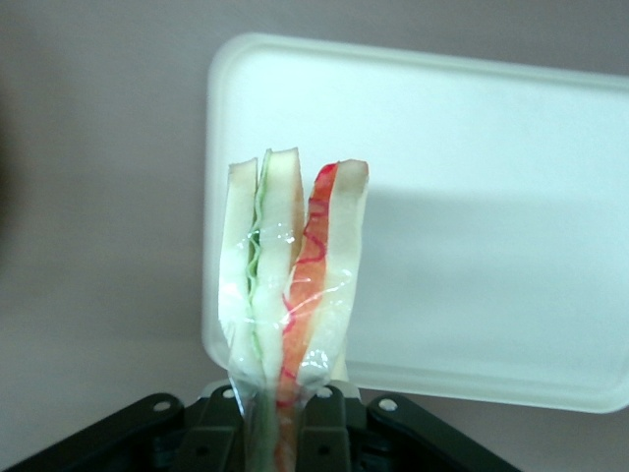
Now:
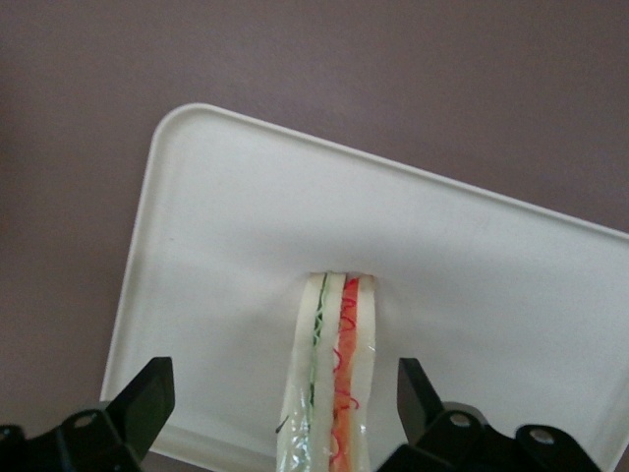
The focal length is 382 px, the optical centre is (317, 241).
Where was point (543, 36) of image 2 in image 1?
out of view
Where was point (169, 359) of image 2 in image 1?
on the gripper
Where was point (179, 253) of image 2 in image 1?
hidden
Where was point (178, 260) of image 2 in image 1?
hidden
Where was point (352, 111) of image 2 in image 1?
[395, 16]
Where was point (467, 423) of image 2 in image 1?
on the gripper
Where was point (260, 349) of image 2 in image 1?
hidden
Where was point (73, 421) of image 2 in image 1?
on the gripper
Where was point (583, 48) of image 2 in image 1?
out of view
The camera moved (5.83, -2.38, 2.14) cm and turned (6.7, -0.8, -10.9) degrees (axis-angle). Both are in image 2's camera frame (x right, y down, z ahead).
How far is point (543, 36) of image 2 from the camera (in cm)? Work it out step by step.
Match in image 1: out of view, so can't triangulate
Depth ~ 23.2 cm
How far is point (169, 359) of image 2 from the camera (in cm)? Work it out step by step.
Match in image 1: it moves with the camera, so can't triangulate
Depth ~ 14.8 cm
